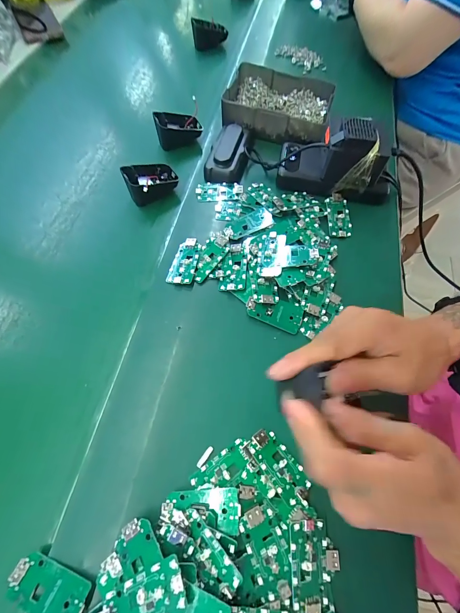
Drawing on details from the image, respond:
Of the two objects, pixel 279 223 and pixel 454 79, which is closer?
pixel 279 223

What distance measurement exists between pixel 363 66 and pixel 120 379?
0.734 m

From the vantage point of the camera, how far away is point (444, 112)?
21.93 inches

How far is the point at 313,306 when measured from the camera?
0.319 metres

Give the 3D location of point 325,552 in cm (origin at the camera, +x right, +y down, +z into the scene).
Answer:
(7.8, 20.0, 22.7)

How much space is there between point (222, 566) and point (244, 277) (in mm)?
258

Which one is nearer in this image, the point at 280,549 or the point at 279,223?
the point at 280,549

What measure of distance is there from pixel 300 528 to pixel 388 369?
149mm

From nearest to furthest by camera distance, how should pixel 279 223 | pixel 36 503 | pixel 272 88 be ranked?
pixel 279 223
pixel 272 88
pixel 36 503

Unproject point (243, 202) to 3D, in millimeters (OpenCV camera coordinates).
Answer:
(20, -141, 394)

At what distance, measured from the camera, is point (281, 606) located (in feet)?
0.687

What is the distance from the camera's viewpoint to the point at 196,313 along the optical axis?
327mm

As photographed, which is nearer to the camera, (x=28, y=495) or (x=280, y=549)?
(x=280, y=549)

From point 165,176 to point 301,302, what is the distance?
275 millimetres

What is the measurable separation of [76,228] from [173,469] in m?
0.341

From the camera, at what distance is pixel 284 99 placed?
0.473 metres

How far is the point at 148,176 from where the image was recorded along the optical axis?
0.407 metres

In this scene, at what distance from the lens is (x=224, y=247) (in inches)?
13.81

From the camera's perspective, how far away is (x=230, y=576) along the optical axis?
204 millimetres

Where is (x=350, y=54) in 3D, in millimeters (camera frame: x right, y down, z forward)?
(230, -477, 541)

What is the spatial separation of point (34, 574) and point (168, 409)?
0.151 meters

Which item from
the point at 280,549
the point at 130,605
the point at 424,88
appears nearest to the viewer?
the point at 130,605
